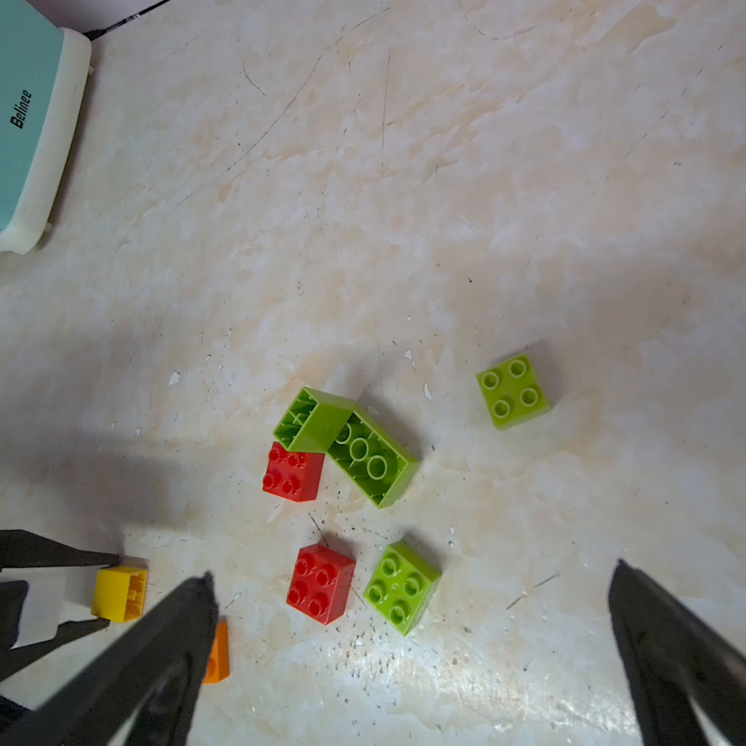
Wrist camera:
[request] Within the camera frame, is the narrow lime-green brick located at (403, 584) situated up or down from the lime green brick located at (316, 415)?
[reply] down
[request] Looking at the image, are the gripper's fingertips to the left or to the right of the lime green brick located at (316, 415)?
[reply] right
[request] Would the gripper's fingertips be past the narrow lime-green brick located at (403, 584) after a 0.047 meters push forward?
[reply] no
